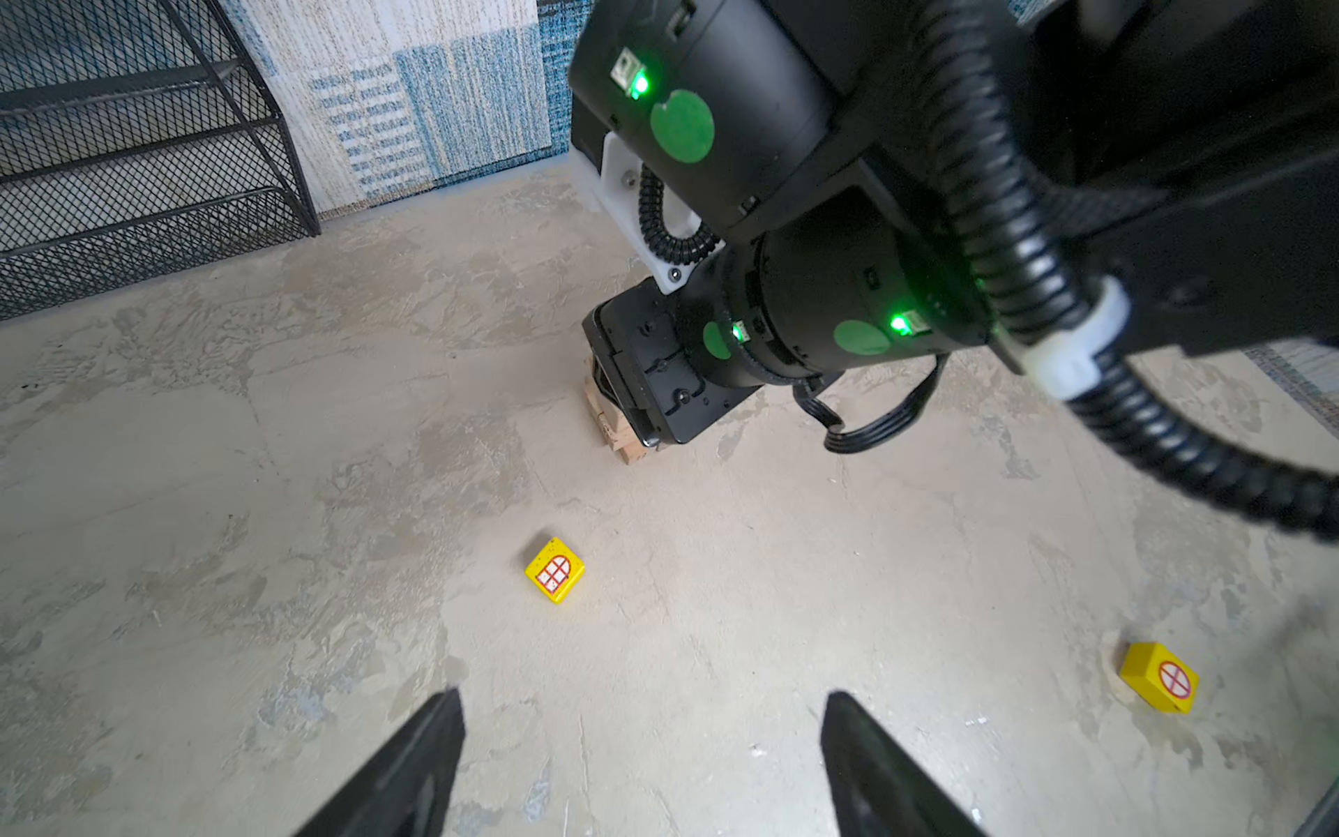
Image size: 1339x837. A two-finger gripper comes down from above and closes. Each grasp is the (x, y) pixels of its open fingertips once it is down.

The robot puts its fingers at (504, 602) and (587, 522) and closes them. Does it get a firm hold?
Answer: Yes

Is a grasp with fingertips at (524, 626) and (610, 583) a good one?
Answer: No

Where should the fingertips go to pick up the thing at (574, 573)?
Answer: [[531, 545], [584, 601]]

